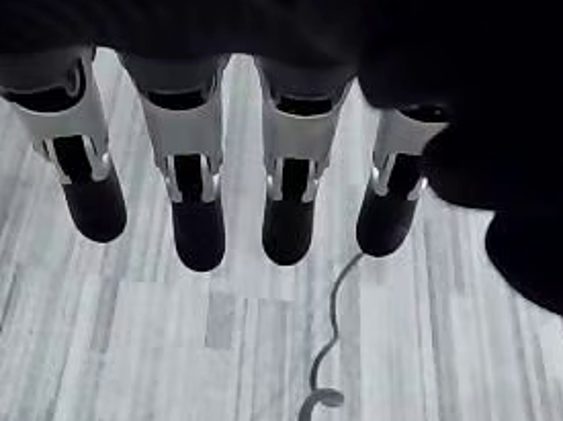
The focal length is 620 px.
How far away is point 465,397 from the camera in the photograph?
2.151 feet

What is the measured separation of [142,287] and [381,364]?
281 mm

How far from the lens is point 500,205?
0.076 metres

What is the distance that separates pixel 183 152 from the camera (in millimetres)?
164

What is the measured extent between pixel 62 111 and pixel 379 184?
0.082 metres

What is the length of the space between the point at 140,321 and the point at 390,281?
11.64 inches

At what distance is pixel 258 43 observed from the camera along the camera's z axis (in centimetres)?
9.3

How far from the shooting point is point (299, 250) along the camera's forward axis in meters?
0.196

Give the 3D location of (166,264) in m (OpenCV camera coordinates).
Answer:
(-0.130, 0.063, 0.716)

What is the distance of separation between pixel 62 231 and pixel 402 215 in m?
0.626

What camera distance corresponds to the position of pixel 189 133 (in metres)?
0.158

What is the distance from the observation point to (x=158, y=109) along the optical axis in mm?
151

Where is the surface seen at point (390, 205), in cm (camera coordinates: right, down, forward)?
(3.0, -0.1, 17.3)

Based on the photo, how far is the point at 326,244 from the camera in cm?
75.9

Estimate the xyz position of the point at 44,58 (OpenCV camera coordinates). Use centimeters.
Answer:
(-3.5, -2.2, 9.9)

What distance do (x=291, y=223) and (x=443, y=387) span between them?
1.774 feet

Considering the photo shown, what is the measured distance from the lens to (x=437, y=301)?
730mm
